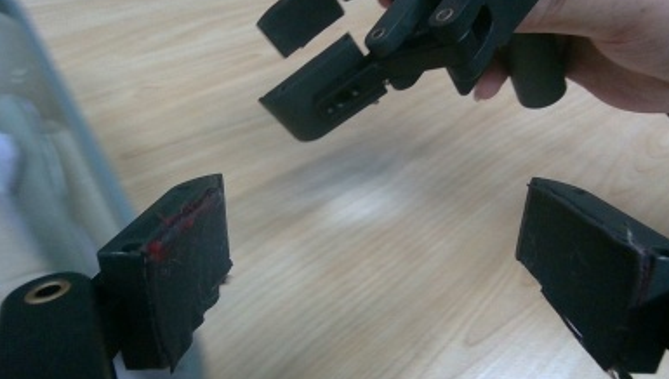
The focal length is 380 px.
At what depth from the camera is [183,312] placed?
0.074 m

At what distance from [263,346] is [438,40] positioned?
0.165 meters

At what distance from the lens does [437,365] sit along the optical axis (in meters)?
0.198

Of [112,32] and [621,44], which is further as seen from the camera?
[112,32]

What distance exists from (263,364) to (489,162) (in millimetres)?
219

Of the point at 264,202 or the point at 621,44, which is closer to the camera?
the point at 621,44

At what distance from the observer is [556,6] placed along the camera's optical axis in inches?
5.05

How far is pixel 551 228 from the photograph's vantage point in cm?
8.6

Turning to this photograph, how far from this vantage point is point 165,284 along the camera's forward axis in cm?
6.9

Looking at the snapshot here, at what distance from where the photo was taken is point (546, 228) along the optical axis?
88 mm

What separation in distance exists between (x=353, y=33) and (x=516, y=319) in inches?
11.79

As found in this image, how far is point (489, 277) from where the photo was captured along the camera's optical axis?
0.768ft

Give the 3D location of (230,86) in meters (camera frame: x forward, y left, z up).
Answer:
(0.313, 0.086, 0.086)

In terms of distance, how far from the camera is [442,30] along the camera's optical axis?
101 mm

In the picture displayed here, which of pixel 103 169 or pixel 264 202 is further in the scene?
pixel 264 202

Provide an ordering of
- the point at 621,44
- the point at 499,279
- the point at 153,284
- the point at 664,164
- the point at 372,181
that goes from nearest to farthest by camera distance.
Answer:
1. the point at 153,284
2. the point at 621,44
3. the point at 499,279
4. the point at 372,181
5. the point at 664,164

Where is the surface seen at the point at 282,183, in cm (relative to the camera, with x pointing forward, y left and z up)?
(25.9, 3.6, 0.4)

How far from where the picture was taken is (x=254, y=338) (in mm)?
196

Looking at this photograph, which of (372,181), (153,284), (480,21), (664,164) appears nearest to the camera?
(153,284)

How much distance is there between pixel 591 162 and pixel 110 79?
39.9cm

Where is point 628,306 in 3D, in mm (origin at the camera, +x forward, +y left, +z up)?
(66, -52, -21)

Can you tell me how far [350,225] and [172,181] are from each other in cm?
12.0

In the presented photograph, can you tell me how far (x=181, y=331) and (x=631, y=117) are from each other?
434 mm
